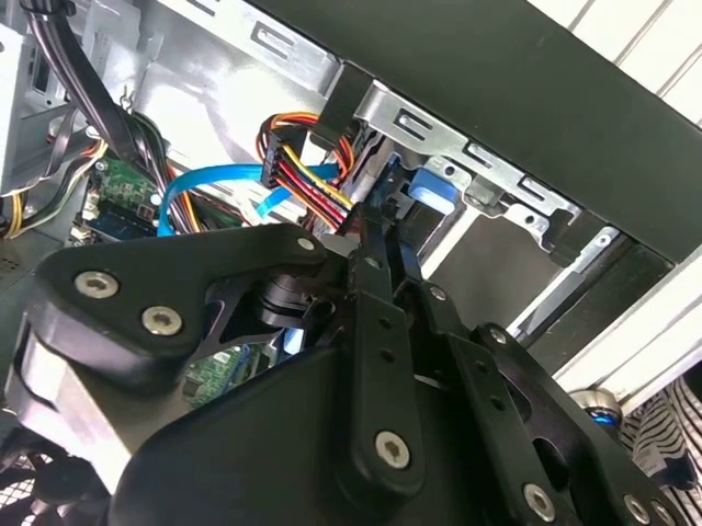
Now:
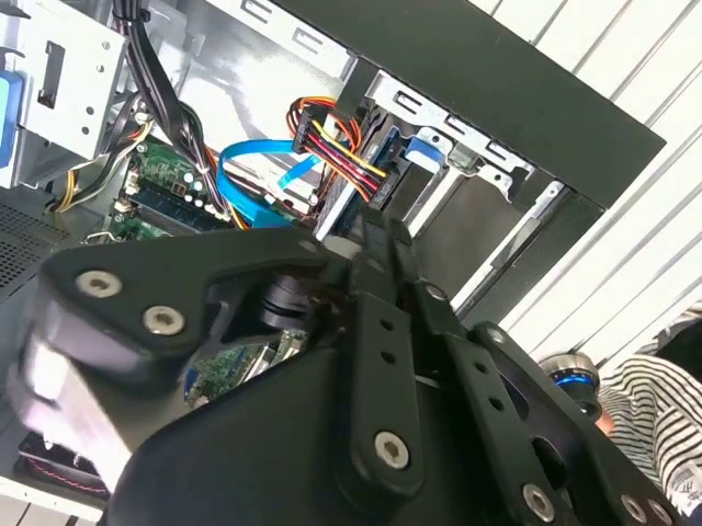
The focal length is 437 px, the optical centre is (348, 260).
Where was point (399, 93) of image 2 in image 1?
[402, 112]
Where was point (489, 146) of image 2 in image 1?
[523, 182]
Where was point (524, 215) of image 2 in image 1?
[565, 268]
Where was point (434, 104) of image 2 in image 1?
[450, 127]
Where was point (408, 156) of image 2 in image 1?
[412, 193]
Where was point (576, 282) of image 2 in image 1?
hidden
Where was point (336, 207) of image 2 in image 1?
hidden
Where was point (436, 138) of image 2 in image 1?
[450, 170]
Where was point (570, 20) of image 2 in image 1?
[603, 15]
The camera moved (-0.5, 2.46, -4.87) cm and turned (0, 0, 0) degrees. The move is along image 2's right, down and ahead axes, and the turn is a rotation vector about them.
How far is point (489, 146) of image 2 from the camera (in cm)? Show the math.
In image 1: (523, 182)
Lens distortion: small
Corrected for the turn = (523, 182) rotated by (0, 0, 0) degrees = (523, 182)
Parallax in y = 182 - 146 = 36 px
Pixels from centre = 182 - 260 = -78 px
Depth = (focal length × move down - pixels from centre × move ahead) / parallax = (437 × 2.46 - (-78) × (-4.87)) / 36 = (1075.02 - 379.86) / 36 = 695.16 / 36 = 19.3 cm
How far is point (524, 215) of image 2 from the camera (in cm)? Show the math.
In image 1: (565, 268)
Lens distortion: small
Corrected for the turn = (565, 268) rotated by (0, 0, 0) degrees = (565, 268)
Parallax in y = 268 - 215 = 53 px
Pixels from centre = 268 - 260 = 8 px
Depth = (focal length × move down - pixels from centre × move ahead) / parallax = (437 × 2.46 - 8 × (-4.87)) / 53 = (1075.02 - (-38.96)) / 53 = 1113.98 / 53 = 21.0 cm
